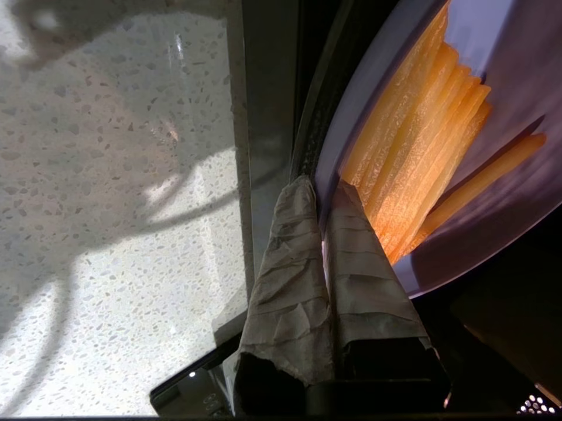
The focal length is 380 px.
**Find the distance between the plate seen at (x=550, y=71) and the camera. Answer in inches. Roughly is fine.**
7 in.

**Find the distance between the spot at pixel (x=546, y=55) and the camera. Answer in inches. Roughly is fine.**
7 in.

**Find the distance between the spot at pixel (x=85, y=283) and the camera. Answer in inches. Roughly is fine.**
8 in.

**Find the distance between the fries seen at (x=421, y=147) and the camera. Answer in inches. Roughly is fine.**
6 in.

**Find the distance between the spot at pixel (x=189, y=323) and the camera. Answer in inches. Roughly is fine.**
11 in.

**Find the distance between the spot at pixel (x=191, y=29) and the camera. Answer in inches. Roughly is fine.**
6 in.

